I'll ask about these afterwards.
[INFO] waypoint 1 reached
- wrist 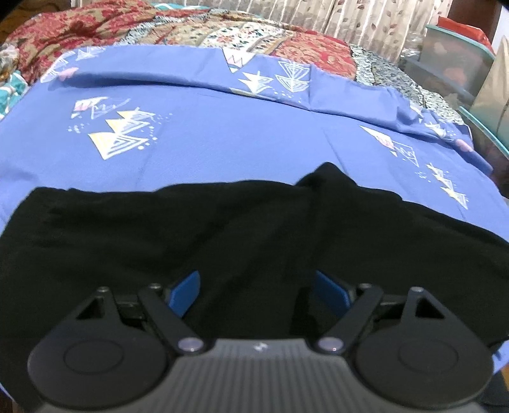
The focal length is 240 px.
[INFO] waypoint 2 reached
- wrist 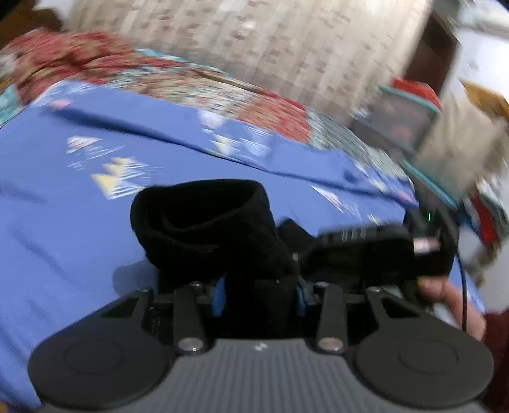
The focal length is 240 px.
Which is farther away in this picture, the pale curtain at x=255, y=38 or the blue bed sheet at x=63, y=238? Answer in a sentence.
The farther one is the pale curtain.
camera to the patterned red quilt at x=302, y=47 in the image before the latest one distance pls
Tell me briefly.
Estimated at 509 mm.
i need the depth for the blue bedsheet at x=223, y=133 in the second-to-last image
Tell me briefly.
Around 312 mm.
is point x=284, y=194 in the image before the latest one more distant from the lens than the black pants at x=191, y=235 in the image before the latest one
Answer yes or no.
Yes
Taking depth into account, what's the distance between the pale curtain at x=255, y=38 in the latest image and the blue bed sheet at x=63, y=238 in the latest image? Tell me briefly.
About 1347 mm.
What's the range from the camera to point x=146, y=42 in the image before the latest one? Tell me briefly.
Depth: 438 mm.
